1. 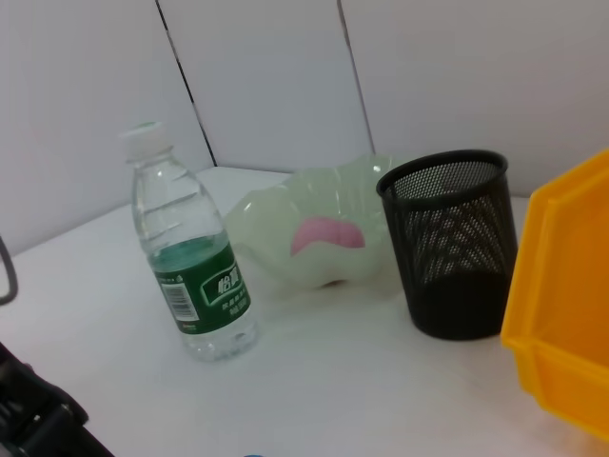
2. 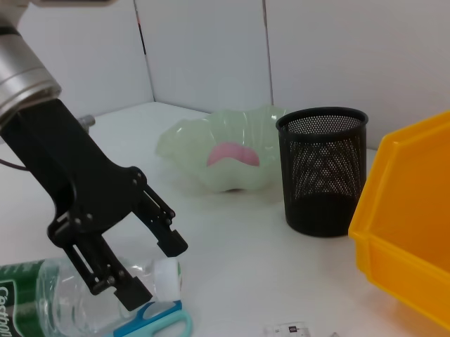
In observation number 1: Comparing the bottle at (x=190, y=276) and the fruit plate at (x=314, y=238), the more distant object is the fruit plate.
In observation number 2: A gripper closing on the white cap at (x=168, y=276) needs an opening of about 0.019 meters.
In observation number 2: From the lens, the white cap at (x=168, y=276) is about 0.314 meters away.
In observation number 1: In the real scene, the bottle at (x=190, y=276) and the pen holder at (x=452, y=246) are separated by 0.179 meters, point to point.
